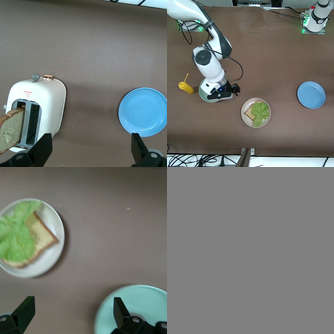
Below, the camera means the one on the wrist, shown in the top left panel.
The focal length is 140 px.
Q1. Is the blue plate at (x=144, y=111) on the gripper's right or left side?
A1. right

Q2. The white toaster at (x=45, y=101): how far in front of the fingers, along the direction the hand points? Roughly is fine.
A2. 0.22 metres

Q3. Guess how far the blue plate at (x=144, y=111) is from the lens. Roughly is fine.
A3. 0.54 metres

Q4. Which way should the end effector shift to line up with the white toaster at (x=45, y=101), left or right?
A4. left

